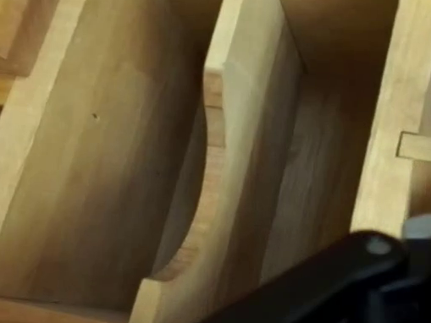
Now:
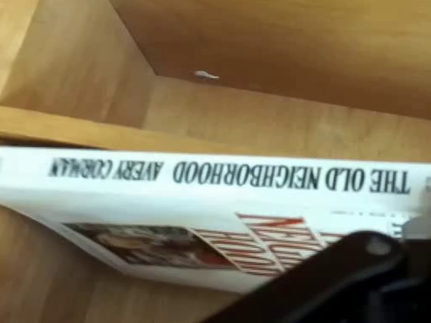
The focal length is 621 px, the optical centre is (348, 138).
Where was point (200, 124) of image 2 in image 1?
out of view
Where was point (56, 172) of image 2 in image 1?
out of view
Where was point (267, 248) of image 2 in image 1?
out of view
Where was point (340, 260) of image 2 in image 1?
on the gripper
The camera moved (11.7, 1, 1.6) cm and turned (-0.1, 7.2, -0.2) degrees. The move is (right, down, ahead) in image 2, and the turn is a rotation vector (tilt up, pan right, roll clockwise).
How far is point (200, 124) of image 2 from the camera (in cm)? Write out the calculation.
Same point in image 1: out of view, so can't triangulate
Depth ≈ 36.1 cm
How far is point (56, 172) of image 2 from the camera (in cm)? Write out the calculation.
Same point in image 1: out of view, so can't triangulate
Depth ≈ 20.2 cm
